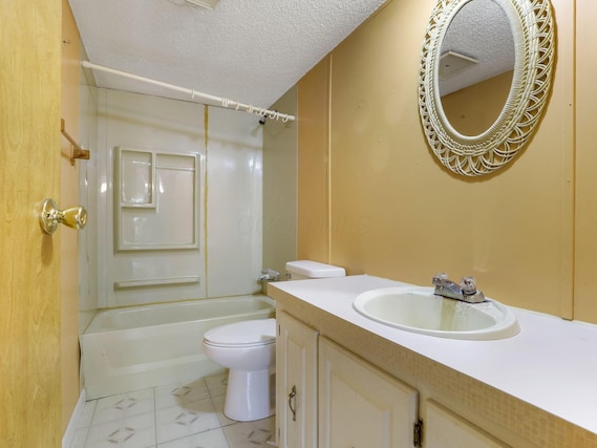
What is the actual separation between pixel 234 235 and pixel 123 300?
41.0 inches

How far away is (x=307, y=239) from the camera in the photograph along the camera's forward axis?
210cm

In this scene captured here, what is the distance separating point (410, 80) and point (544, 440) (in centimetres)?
129

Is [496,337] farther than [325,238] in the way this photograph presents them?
No

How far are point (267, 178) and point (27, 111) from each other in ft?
7.61

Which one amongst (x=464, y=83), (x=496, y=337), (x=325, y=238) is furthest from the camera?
(x=325, y=238)

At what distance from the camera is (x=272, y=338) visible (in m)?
1.70

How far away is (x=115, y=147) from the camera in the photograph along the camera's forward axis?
243 cm

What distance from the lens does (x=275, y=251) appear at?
267cm

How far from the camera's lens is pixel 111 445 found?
1.49 metres

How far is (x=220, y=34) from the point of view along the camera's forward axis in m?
1.69

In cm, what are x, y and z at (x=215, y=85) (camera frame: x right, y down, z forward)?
(-63, -106, 232)

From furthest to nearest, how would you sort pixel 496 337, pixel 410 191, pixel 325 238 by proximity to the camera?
pixel 325 238
pixel 410 191
pixel 496 337

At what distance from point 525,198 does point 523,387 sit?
25.3 inches

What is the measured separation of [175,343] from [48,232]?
5.71ft

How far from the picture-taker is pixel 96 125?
91.9 inches

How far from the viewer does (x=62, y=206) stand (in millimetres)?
1433

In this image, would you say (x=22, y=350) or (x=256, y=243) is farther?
(x=256, y=243)

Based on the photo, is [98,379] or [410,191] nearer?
[410,191]

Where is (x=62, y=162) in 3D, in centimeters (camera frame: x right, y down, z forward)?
(-110, -29, 143)

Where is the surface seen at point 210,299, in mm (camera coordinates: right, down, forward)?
(-795, 682, 2740)

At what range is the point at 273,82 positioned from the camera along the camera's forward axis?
2.26 metres

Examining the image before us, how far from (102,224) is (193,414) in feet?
5.21
